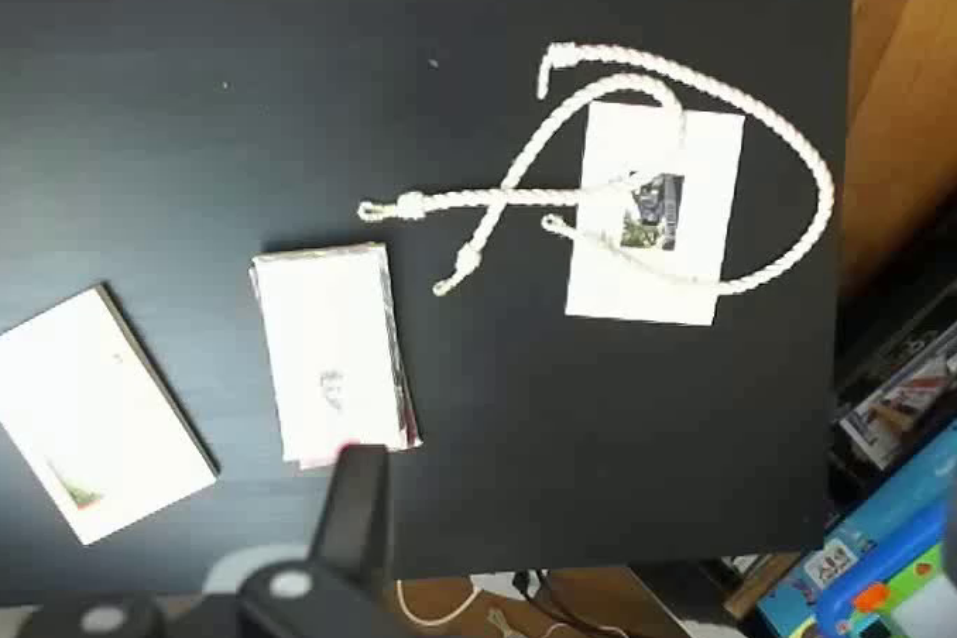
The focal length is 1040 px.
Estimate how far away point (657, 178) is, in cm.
87.0
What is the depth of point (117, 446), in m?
0.903
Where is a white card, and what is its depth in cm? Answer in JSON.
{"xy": [665, 218], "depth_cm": 88.1}
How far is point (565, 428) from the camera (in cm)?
93.3
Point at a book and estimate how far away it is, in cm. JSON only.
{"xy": [69, 384], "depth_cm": 88.5}
